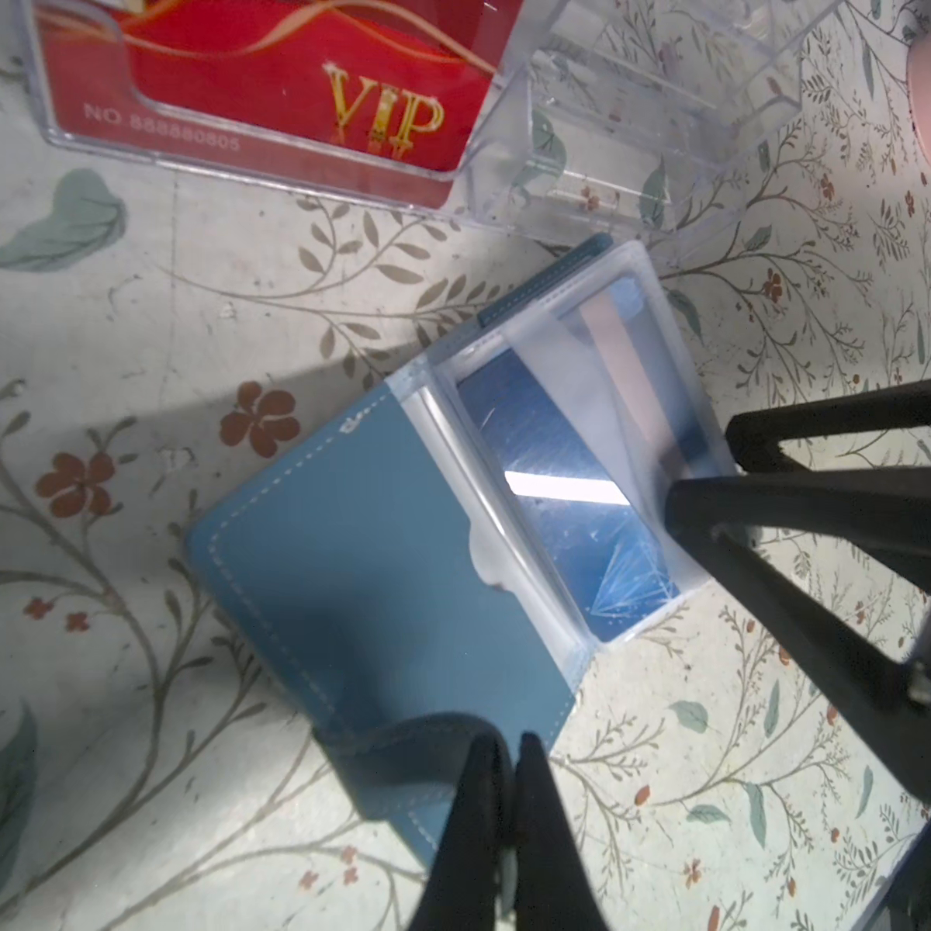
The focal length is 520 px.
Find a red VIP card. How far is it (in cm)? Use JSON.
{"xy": [365, 75], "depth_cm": 11.4}
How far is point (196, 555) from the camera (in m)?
0.11
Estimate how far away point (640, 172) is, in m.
0.20
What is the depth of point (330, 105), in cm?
11.6
